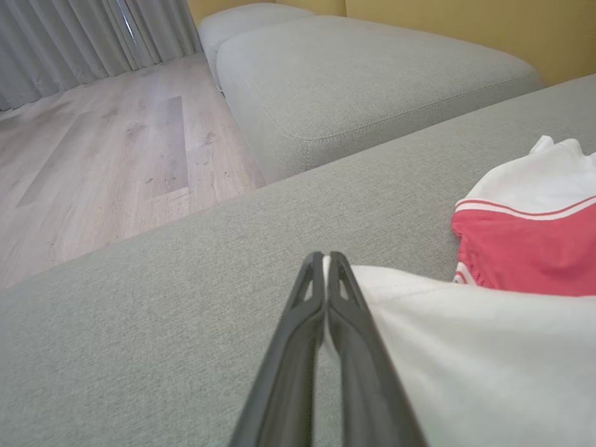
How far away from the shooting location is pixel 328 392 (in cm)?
15.1

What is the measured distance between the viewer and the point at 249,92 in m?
0.747

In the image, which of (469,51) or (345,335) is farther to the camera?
(469,51)

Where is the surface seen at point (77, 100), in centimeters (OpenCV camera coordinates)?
(-173.3, -96.8, 251.9)

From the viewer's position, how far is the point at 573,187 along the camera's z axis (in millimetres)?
206

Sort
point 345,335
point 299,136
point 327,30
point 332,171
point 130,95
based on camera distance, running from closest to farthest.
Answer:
1. point 345,335
2. point 332,171
3. point 299,136
4. point 327,30
5. point 130,95

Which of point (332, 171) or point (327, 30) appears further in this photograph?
point (327, 30)

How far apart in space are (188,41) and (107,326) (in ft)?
11.234

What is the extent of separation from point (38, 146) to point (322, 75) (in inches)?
78.19

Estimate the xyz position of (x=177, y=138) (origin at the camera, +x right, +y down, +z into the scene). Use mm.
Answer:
(-567, -400, 1496)

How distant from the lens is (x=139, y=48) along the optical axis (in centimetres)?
292.7

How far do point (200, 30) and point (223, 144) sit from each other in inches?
43.60

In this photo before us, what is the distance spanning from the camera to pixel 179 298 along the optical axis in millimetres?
233

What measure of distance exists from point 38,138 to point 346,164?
93.03 inches

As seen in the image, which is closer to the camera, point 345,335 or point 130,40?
point 345,335

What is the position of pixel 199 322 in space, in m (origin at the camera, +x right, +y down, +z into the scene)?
(-0.067, 0.068, 0.210)

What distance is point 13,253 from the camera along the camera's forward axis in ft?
3.441

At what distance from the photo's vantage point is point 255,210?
308mm

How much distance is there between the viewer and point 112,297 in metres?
0.256

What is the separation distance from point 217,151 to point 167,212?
0.394 metres

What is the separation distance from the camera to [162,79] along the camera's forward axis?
8.050 feet

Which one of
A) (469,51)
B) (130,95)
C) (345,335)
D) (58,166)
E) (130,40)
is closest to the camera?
(345,335)

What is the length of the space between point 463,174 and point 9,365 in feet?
1.306
